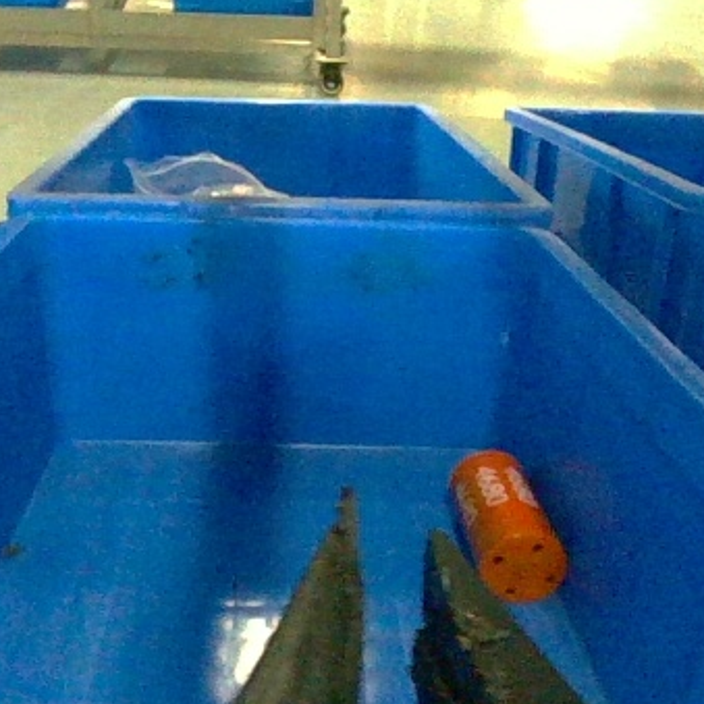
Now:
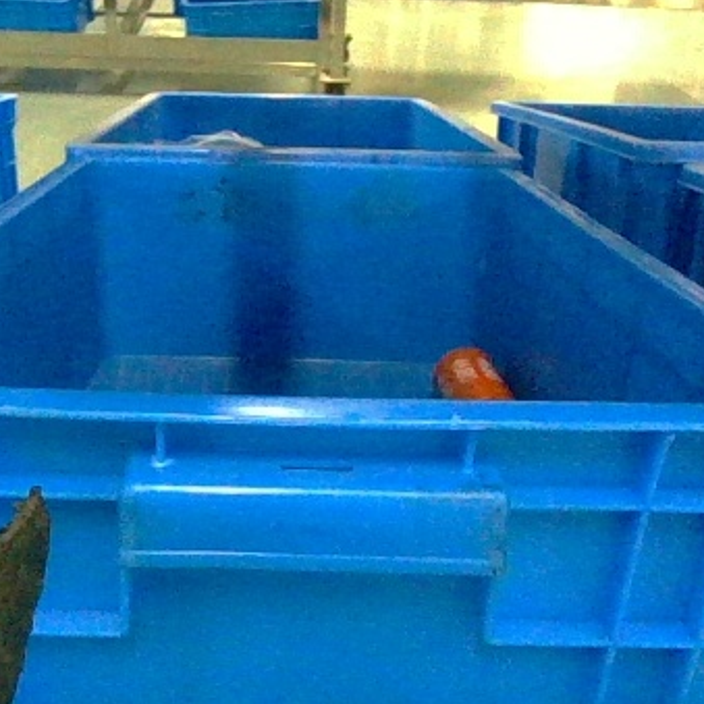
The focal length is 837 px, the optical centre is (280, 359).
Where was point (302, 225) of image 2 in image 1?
[290, 293]
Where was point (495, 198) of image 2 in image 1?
[520, 264]
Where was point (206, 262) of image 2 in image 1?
[177, 335]
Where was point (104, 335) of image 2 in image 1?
[59, 417]
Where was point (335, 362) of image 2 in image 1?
[329, 448]
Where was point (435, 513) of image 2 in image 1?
out of view
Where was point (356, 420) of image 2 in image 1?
out of view
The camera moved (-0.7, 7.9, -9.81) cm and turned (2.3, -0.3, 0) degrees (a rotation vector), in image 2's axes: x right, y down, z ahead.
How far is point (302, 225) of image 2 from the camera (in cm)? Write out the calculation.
Same point in image 1: (290, 293)
Lens distortion: small
Without the rotation = (290, 293) rotated by (-2.3, 0.3, 0) degrees = (294, 327)
Shift in y = 327 - 225 = 102 px
Pixels from centre = 327 - 359 = -32 px
Depth = (focal length * move down - pixels from centre * move ahead) / shift = (837 * 7.9 - (-32) * (-9.81)) / 102 = (6612.3 - 313.92) / 102 = 6298.38 / 102 = 61.7 cm
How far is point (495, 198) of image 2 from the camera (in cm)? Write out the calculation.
Same point in image 1: (520, 264)
Lens distortion: small
Without the rotation = (520, 264) rotated by (-2.3, 0.3, 0) degrees = (524, 298)
Shift in y = 298 - 198 = 100 px
Pixels from centre = 298 - 359 = -61 px
Depth = (focal length * move down - pixels from centre * move ahead) / shift = (837 * 7.9 - (-61) * (-9.81)) / 100 = (6612.3 - 598.41) / 100 = 6013.89 / 100 = 60.1 cm
